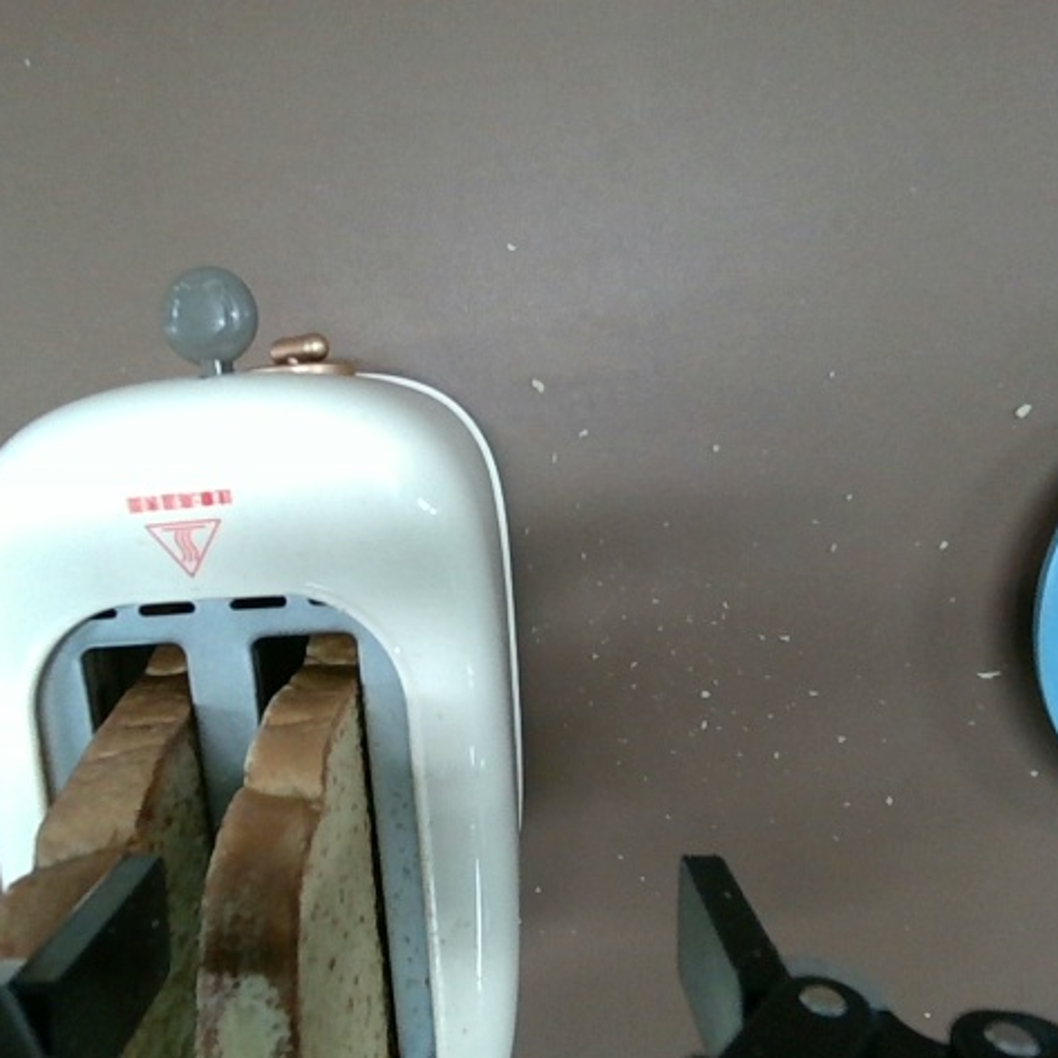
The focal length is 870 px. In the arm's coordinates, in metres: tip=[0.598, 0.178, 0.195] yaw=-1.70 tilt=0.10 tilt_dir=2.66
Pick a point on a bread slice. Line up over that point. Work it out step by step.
Bread slice: pixel (296, 893)
Going straight down, the gripper lands at: (444, 776)
Gap right in the picture ≈ -0.021 m
Gap up in the picture ≈ 0.006 m (measured parallel to the ground, though from here the point appears below the landing spot)
Picture right, in the arm's axes = (cos(yaw), sin(yaw)) = (cos(-1.70), sin(-1.70)) = (-0.129, -0.992)
Picture up, in the arm's axes = (-sin(yaw), cos(yaw)) = (0.992, -0.129)
Move = gap right × picture right + gap up × picture up = -0.021 × (-0.129, -0.992) + 0.006 × (0.992, -0.129) = (0.009, 0.020) m
New position = tip + move = (0.598, 0.178) + (0.009, 0.020) = (0.607, 0.198) m
Distance to move = √(0.009² + 0.020²) = 0.022 m
Lined up before the move (within 0.02 m)? 0.022 ≥ 0.02, so no
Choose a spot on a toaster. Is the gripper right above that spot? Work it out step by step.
Toaster: pixel (432, 513)
Going straight down, the gripper lands at: (444, 776)
Gap right in the picture ≈ -0.001 m
Gap up in the picture ≈ 0.062 m
Picture right, in the arm's axes = (cos(yaw), sin(yaw)) = (cos(-1.70), sin(-1.70)) = (-0.129, -0.992)
Picture up, in the arm's axes = (-sin(yaw), cos(yaw)) = (0.992, -0.129)
Move = gap right × picture right + gap up × picture up = -0.001 × (-0.129, -0.992) + 0.062 × (0.992, -0.129) = (0.062, -0.007) m
New position = tip + move = (0.598, 0.178) + (0.062, -0.007) = (0.660, 0.171) m
Distance to move = √(0.062² + (-0.007)²) = 0.062 m
Lined up (within 0.02 m)? 0.062 ≥ 0.02, so no
